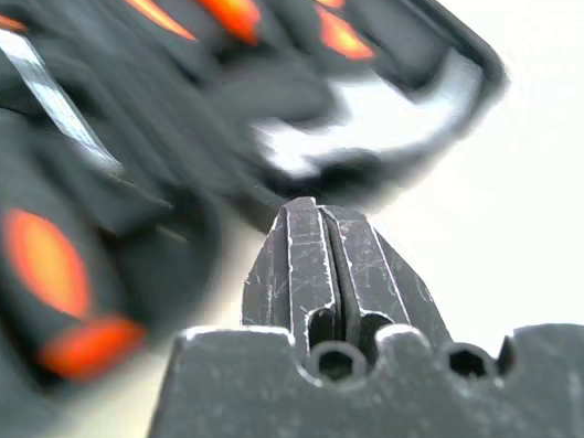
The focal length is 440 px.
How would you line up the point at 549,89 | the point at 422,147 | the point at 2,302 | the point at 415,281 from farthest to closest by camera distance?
the point at 549,89 → the point at 422,147 → the point at 2,302 → the point at 415,281

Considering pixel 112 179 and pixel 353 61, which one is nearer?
pixel 112 179

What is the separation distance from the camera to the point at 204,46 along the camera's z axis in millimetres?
171

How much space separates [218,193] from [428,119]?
0.300ft

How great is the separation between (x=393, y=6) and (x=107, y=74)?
0.454ft

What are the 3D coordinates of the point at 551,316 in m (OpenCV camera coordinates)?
(0.100, 0.038, 0.169)

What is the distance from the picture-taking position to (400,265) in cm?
7.2

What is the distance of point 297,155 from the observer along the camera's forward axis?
0.501ft

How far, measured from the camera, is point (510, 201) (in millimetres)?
197

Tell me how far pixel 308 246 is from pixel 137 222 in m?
0.08

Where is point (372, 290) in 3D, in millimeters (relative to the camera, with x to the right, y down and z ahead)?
(12, 11, 66)

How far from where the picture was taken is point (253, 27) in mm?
179

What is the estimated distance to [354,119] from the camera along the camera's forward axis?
167 mm

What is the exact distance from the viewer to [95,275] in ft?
0.40

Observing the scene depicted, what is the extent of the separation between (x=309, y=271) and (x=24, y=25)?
16.3 cm

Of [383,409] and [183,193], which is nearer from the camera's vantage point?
[383,409]

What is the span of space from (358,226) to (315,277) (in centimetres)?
1.7

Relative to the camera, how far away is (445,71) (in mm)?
191

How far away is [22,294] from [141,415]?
0.153ft

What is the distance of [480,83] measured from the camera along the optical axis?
0.19m

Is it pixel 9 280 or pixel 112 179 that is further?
pixel 112 179

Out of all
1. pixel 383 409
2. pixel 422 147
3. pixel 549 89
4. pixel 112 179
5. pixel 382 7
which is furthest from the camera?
pixel 549 89

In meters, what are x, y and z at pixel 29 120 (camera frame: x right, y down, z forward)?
(-0.088, -0.033, 0.143)
